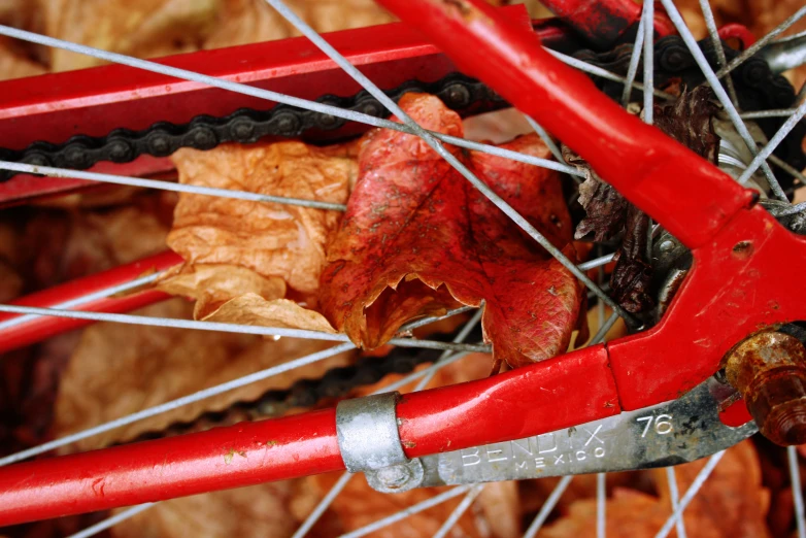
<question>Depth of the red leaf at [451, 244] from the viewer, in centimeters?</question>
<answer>26.3 cm.</answer>
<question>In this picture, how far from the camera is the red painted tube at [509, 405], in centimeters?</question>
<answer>23.1 cm.</answer>
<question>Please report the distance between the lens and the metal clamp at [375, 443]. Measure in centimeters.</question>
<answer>23.5 cm.</answer>
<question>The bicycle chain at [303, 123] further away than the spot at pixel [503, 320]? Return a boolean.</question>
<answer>True</answer>
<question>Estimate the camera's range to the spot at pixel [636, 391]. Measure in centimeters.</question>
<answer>23.1 cm.</answer>
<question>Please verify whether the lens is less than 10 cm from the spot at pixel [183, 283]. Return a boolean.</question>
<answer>False</answer>
